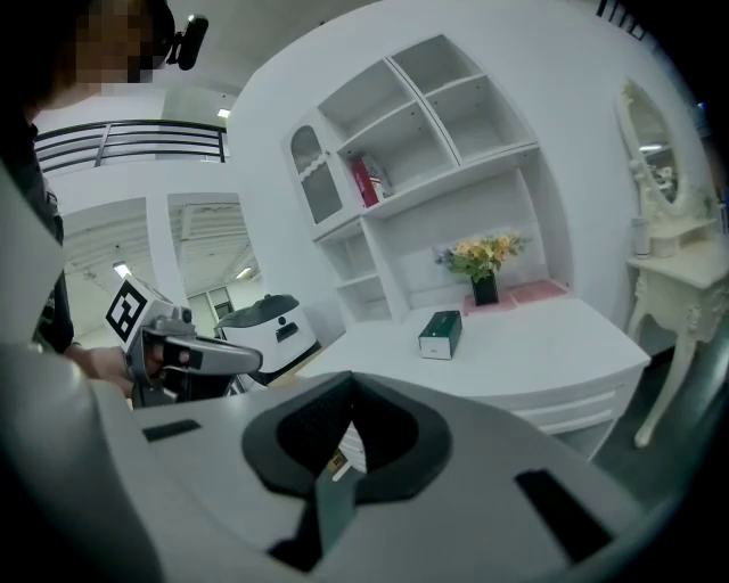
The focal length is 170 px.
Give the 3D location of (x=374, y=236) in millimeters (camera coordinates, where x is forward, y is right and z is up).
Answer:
(727, 71, 236)

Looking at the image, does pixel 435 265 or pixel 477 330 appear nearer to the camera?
pixel 477 330

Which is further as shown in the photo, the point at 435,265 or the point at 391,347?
the point at 435,265

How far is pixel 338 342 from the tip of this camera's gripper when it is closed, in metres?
0.719

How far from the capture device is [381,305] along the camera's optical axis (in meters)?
1.019

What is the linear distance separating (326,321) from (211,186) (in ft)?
6.093

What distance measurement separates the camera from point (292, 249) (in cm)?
130.4

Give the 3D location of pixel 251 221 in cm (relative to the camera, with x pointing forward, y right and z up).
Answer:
(155.3, -110.2, 71.7)

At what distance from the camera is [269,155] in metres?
1.155

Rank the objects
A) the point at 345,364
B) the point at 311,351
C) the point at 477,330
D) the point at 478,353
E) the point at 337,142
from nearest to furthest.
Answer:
the point at 478,353, the point at 477,330, the point at 345,364, the point at 337,142, the point at 311,351

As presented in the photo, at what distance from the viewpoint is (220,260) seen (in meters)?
3.699

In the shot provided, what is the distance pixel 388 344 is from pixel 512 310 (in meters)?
0.459

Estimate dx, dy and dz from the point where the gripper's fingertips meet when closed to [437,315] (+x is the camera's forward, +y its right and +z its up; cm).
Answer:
(41.9, 26.6, -2.9)

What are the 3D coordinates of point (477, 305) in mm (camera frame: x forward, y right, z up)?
(605, 477, -60)

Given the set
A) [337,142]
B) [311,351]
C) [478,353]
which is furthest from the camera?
[311,351]

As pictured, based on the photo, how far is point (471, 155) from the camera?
56.3 cm

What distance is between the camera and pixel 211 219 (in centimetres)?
202.7

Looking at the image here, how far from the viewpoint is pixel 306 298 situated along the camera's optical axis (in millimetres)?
1373

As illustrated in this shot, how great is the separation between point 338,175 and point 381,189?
0.189 metres

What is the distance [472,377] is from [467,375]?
1.4 cm

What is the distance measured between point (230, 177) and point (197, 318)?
5.192 m

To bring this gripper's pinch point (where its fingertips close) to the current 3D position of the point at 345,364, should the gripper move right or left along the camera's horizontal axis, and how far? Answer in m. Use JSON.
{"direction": "left", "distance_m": 0.036}

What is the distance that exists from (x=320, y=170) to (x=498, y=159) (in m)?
0.709

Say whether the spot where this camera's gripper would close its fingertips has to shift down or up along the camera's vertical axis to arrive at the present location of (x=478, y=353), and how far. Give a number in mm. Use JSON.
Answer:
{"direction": "down", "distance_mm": 111}

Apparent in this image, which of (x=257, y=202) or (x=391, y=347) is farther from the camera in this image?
(x=257, y=202)

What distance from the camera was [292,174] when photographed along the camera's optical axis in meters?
0.780

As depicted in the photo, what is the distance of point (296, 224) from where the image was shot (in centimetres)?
119.9
